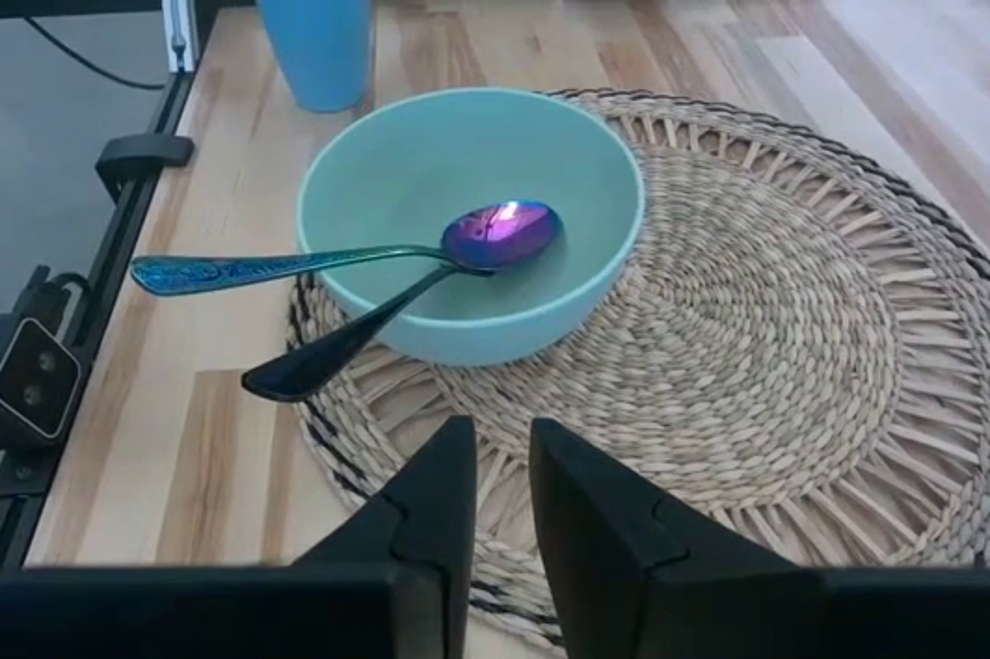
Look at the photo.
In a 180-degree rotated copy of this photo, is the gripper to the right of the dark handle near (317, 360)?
no

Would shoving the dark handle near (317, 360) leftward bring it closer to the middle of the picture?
no

